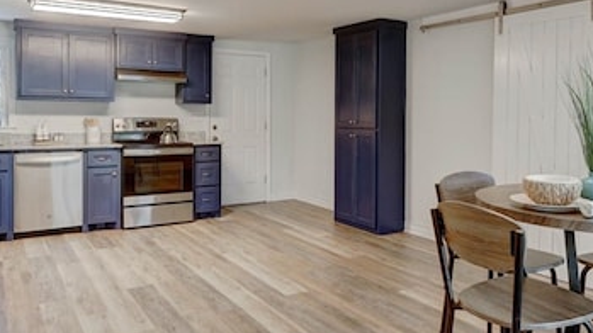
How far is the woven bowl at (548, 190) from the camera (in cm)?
183.9
